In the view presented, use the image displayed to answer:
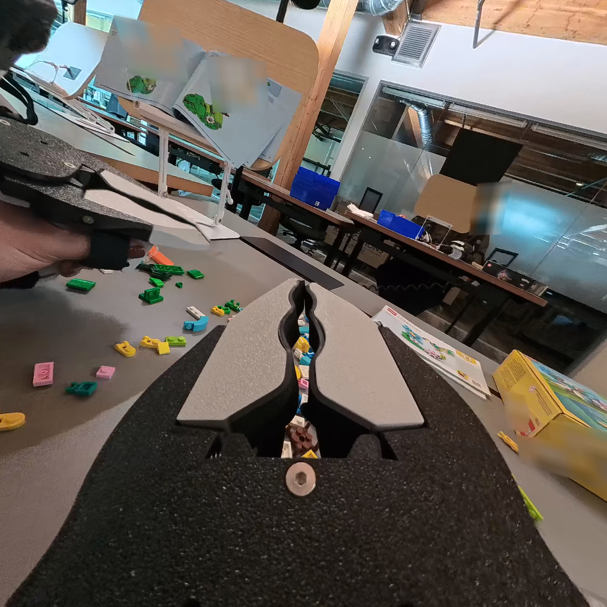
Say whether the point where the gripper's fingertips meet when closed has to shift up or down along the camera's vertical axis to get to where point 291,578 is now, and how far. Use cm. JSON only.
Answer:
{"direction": "down", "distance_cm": 5.1}

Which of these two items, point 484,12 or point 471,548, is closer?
point 471,548

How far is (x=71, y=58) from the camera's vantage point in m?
0.781

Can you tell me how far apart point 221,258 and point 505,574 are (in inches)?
17.60

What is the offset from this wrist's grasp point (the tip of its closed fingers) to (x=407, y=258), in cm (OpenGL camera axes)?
(64.9, 27.4, -145.1)

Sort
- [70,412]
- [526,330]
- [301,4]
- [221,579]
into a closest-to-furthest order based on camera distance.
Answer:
[221,579], [70,412], [301,4], [526,330]

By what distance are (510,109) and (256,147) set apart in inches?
152.14

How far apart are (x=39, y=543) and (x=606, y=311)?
173.62 inches

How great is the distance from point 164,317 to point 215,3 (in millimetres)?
567

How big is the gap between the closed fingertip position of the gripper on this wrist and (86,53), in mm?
1171

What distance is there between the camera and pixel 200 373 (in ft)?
0.248

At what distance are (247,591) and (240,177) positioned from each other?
7.502ft

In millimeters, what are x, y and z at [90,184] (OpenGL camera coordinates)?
(-163, 91, -195)

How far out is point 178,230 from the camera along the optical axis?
20.4cm

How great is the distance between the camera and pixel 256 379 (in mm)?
74

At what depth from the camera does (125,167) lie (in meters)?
0.582

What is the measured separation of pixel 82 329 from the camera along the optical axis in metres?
0.197

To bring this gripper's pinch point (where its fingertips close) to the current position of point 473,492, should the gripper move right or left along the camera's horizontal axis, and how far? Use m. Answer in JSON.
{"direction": "right", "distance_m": 0.034}

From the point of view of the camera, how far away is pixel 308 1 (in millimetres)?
1666

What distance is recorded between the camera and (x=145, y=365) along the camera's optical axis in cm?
19.1

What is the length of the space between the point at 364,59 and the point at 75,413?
15.502 ft

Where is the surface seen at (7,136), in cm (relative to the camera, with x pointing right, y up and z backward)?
(-18.0, 10.2, -15.5)

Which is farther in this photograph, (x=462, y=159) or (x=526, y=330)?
(x=526, y=330)

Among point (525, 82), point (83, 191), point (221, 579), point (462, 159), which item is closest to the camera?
point (221, 579)

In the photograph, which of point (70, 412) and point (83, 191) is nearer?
point (70, 412)

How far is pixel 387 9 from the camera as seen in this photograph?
2.491m

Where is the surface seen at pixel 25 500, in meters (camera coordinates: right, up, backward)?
(-0.119, -0.084, -0.109)
